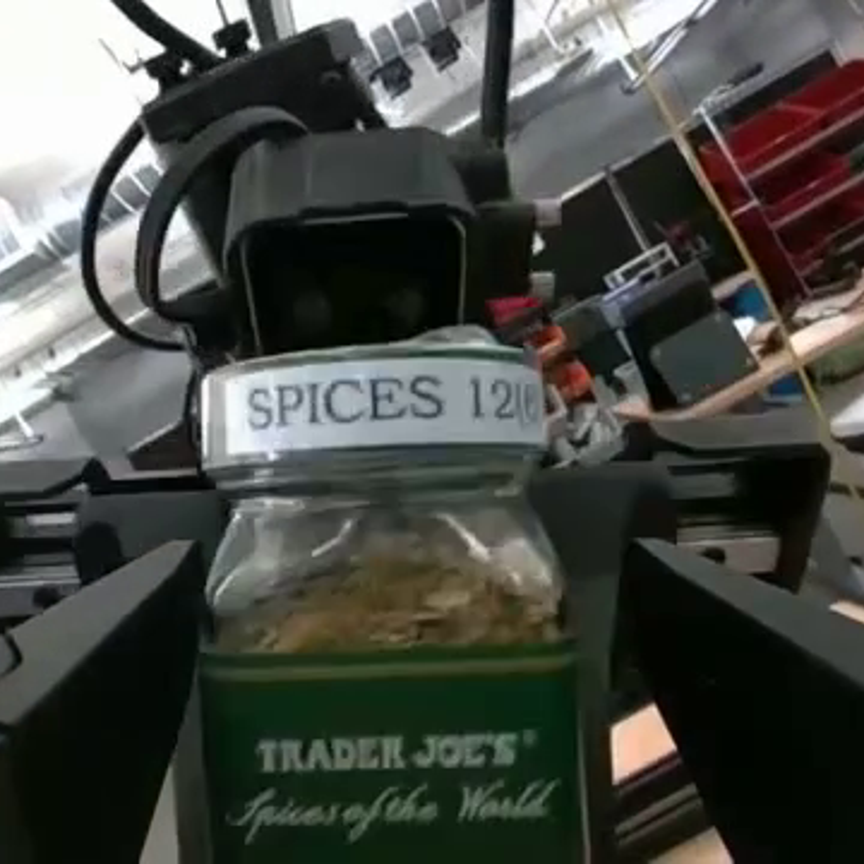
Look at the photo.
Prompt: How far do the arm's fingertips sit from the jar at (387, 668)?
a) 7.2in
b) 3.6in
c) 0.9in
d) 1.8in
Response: c

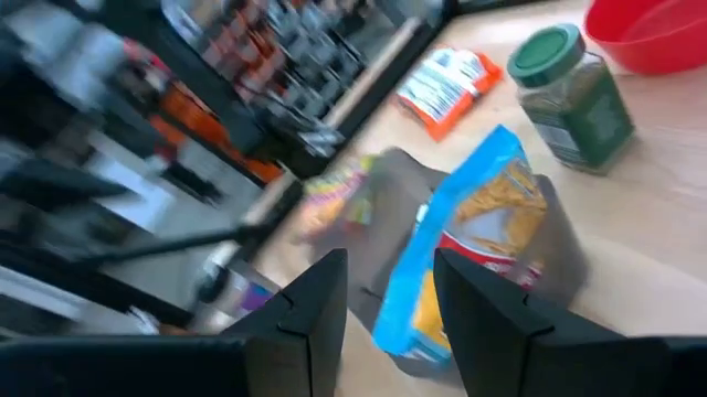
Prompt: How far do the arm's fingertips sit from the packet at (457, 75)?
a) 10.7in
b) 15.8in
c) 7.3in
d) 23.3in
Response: b

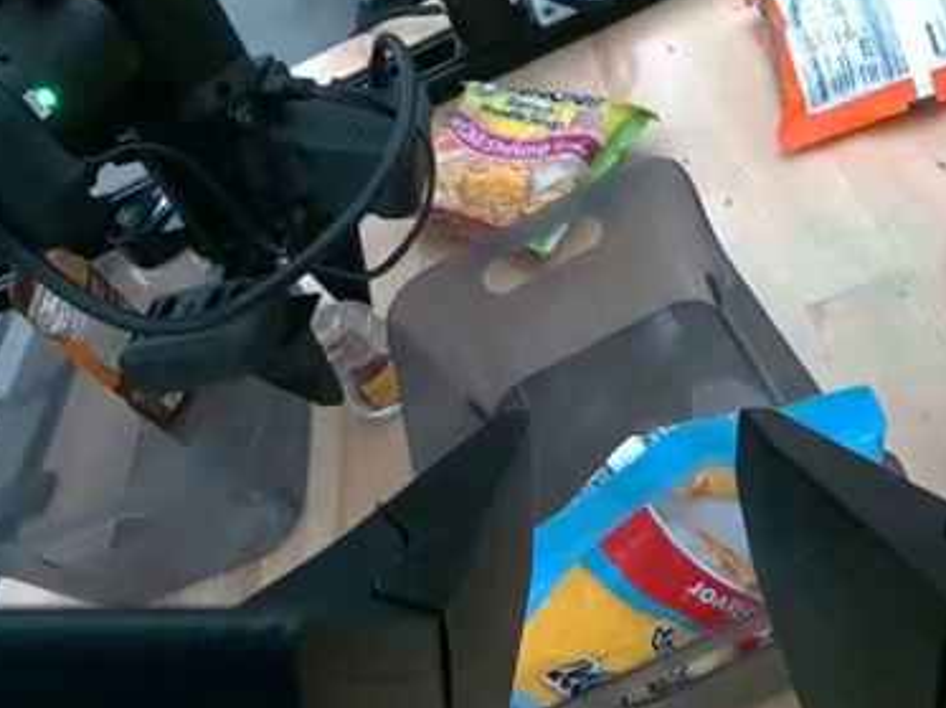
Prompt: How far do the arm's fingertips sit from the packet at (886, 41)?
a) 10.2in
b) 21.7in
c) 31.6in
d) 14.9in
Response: d

